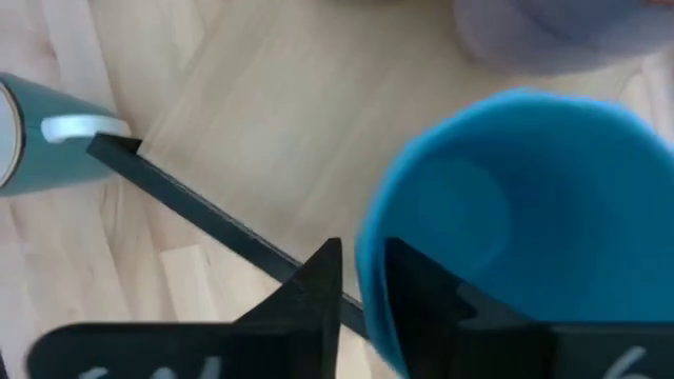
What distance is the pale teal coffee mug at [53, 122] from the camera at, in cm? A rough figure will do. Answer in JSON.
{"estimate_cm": 24}

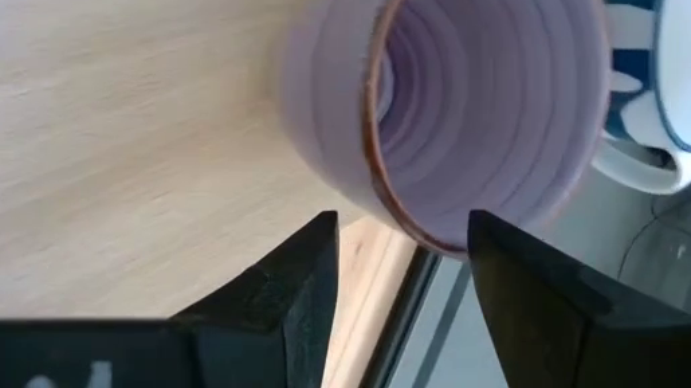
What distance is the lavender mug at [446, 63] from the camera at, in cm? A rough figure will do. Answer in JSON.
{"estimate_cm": 16}

